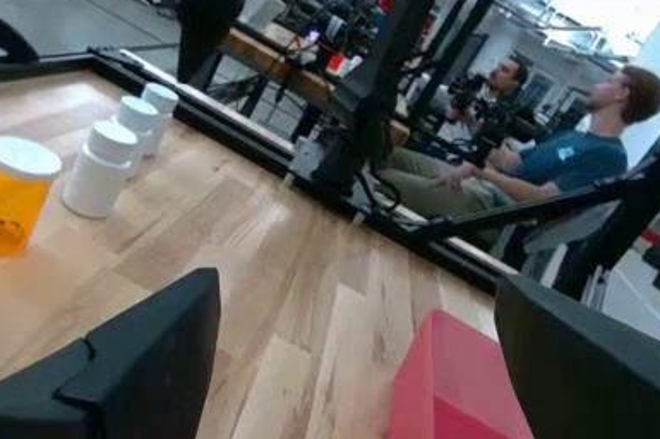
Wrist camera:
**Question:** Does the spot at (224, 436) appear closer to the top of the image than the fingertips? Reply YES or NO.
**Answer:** NO.

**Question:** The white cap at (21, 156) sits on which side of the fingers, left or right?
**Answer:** Left.

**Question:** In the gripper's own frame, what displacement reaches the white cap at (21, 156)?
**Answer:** 19.4 centimetres left / 3.4 centimetres down / 23.5 centimetres forward.

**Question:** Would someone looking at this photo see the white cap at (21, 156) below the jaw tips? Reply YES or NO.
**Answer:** NO.

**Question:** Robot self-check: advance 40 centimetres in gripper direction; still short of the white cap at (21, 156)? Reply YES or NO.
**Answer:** NO.

